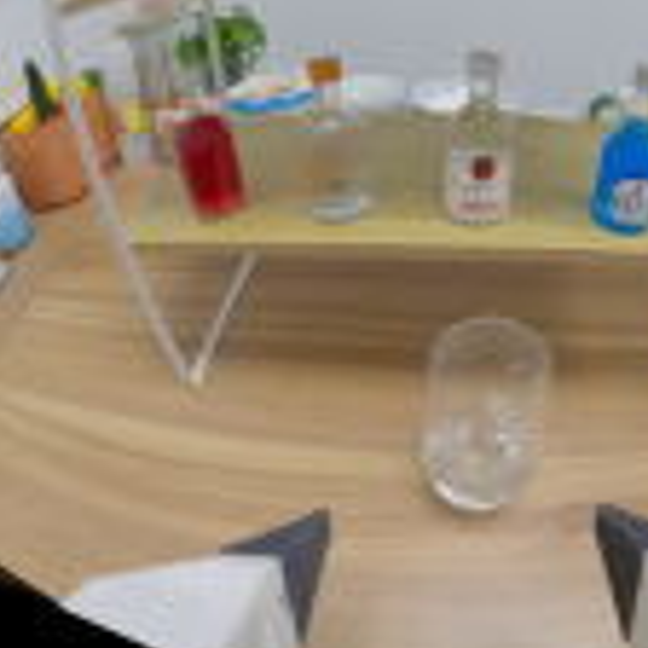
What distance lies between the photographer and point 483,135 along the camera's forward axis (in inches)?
9.51

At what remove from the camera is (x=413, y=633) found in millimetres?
268

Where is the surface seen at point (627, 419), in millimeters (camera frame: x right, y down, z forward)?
(231, 81, 339)

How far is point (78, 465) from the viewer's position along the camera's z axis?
1.303 ft

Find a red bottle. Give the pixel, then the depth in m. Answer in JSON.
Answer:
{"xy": [211, 159], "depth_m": 0.298}

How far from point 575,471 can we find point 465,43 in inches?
75.61

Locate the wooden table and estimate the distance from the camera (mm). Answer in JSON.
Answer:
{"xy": [211, 419], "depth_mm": 416}

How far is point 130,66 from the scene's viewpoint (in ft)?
2.23

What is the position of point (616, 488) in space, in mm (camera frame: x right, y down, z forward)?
(198, 124, 302)

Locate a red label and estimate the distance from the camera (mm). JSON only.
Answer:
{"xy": [477, 153], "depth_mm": 247}

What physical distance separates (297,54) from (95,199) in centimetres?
156.1

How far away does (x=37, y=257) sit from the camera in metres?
0.65

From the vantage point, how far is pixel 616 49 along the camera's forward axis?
1.56 m

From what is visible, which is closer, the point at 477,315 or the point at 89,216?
the point at 477,315

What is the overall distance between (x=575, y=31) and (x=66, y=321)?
6.543 ft

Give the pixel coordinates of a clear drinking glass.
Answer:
[488, 407]

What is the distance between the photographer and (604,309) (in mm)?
422

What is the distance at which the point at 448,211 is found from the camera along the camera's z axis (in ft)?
0.94

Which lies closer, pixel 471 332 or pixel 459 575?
pixel 471 332

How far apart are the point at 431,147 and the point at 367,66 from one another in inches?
72.01

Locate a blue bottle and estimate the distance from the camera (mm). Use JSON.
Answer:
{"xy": [633, 164], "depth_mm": 224}

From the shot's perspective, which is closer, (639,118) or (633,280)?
(639,118)

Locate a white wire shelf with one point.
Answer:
(384, 216)
